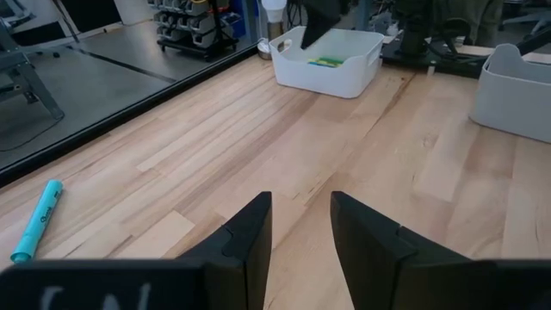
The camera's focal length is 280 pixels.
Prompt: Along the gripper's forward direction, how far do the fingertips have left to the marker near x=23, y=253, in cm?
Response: 14.4

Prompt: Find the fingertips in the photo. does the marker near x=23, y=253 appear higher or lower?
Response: lower

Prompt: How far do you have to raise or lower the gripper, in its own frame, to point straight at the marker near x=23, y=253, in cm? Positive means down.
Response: 14.1

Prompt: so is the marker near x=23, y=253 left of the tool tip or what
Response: yes

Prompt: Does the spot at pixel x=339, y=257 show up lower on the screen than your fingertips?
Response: yes

